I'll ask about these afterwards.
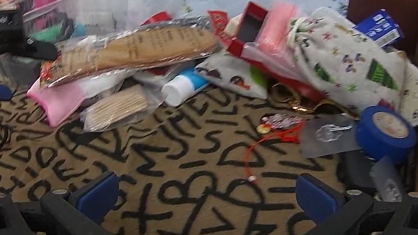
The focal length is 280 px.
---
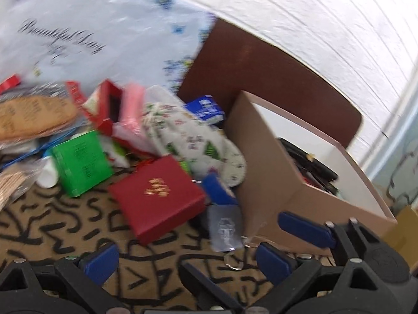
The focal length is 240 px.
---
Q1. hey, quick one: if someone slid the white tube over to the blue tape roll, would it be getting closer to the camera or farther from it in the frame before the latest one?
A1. closer

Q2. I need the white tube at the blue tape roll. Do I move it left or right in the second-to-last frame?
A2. right

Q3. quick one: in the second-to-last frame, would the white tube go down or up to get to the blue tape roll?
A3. down

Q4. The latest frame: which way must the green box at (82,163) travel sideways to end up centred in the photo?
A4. right

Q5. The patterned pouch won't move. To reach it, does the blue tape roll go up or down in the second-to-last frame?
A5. up

